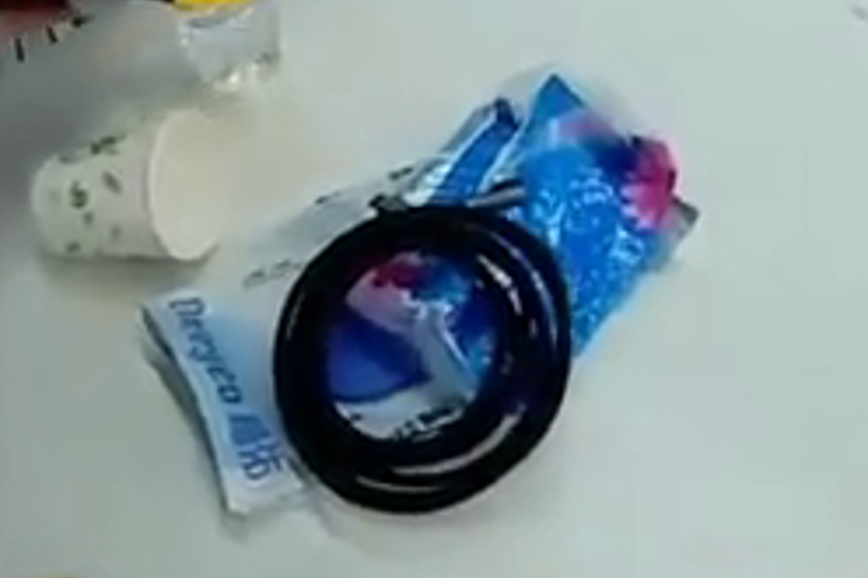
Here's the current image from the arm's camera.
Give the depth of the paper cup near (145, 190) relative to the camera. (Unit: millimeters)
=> 310 millimeters.
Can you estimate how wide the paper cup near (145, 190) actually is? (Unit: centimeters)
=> 5.6 centimeters wide.
